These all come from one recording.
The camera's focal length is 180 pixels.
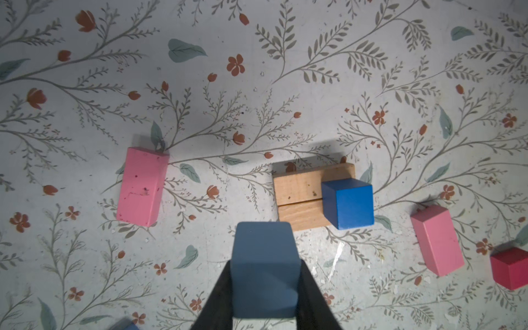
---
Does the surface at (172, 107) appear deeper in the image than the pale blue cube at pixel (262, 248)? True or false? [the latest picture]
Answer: true
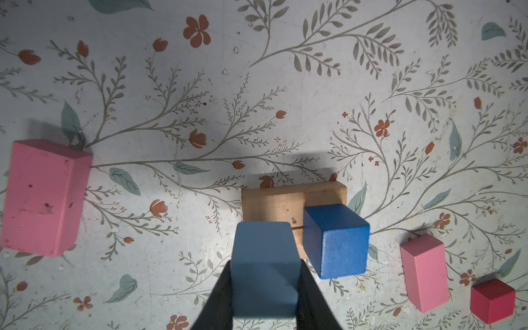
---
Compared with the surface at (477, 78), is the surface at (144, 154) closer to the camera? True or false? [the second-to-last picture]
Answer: true
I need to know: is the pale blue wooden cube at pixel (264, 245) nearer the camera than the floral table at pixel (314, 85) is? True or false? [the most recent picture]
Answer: true
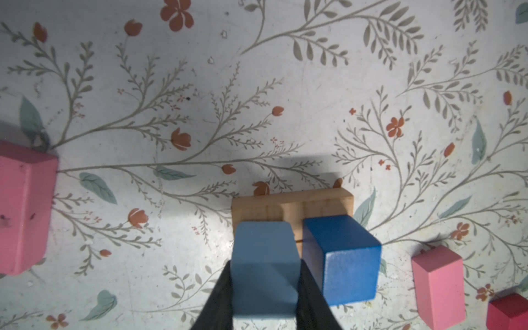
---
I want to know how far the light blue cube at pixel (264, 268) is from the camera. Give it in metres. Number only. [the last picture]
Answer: 0.079
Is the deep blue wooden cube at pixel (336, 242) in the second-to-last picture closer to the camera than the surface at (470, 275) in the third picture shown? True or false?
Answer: true
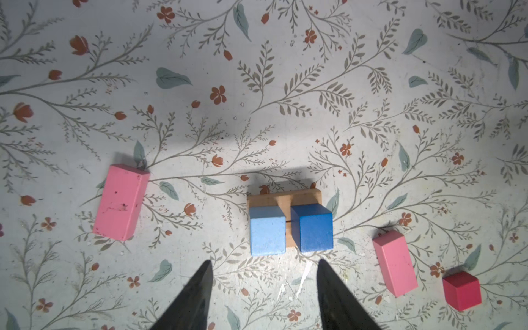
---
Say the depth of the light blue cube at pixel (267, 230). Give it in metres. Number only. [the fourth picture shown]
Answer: 0.153
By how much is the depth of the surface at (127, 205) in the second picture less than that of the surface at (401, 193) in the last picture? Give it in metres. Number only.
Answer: 0.086
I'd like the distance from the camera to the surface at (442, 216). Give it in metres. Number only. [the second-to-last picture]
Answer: 0.145
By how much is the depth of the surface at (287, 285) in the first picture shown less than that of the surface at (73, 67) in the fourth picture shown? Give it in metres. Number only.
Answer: 0.087
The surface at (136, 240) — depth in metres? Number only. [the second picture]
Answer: 0.132
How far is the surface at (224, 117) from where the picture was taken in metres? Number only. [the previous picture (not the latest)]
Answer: 0.108
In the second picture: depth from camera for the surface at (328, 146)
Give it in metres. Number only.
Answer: 0.139
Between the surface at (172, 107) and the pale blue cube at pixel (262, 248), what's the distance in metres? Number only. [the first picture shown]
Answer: 0.143
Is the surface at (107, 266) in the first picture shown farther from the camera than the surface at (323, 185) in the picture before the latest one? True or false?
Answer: true
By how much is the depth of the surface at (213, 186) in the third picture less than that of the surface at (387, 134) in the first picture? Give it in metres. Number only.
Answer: 0.066
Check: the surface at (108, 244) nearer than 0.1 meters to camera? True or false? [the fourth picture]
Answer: false
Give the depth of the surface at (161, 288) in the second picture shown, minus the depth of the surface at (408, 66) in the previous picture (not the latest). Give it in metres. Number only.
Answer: 0.027
